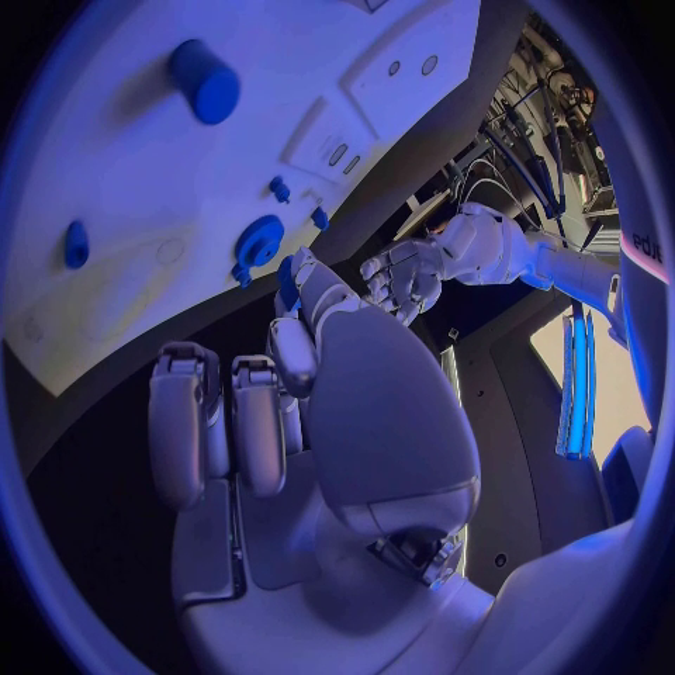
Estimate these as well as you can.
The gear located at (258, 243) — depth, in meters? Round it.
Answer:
0.18 meters
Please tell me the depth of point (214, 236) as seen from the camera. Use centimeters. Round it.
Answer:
14 centimeters
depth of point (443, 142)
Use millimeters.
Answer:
295 millimeters
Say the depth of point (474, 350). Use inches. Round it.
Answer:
89 inches
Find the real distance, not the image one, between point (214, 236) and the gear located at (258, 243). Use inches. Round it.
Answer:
2 inches
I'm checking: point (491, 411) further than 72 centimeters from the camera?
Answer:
yes
